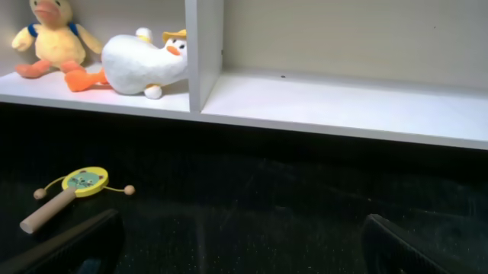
Does the rattle lie left or right of the jaws?
(A) right (B) left
B
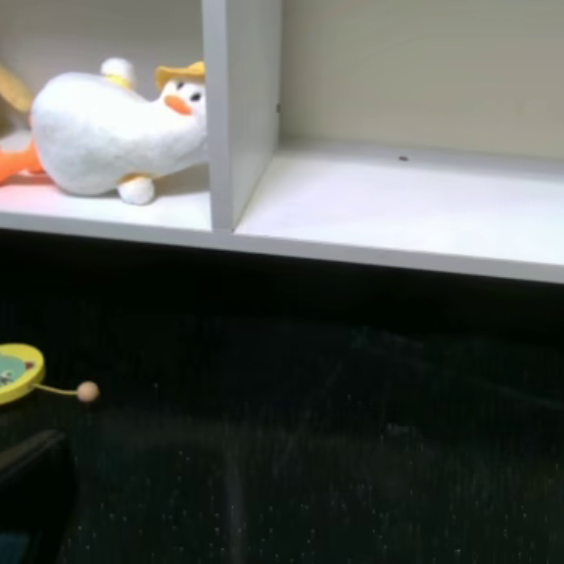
Does the plush duck at (115,140) lie left or right of the jaws?
(A) left (B) right
A
